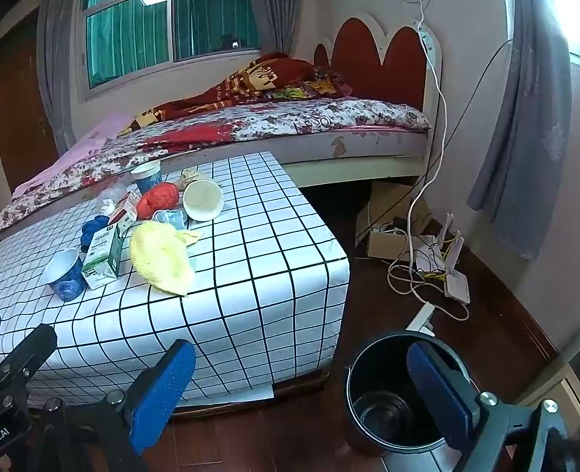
How far from the camera would you say the surface at x=298, y=101 is in inches? Format: JSON

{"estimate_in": 53.0}

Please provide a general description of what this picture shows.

The picture shows a bedroom with assorted items on a table covered in a white grid-patterned cloth, a bed behind it, and a round container on the floor, with parts of a gripper visible at the edges.

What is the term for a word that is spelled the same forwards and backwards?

Such a word is called a palindrome.

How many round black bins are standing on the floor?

One bin.

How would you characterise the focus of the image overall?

Reasonably sharp overall.

Would you say the surface at x=237, y=322 or the dark bin at pixel x=386, y=399 is farther from the camera? Format: JSON

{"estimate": "dark bin at pixel x=386, y=399"}

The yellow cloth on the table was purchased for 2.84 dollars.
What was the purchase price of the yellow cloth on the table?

The yellow cloth was purchased for 2.84 dollars.

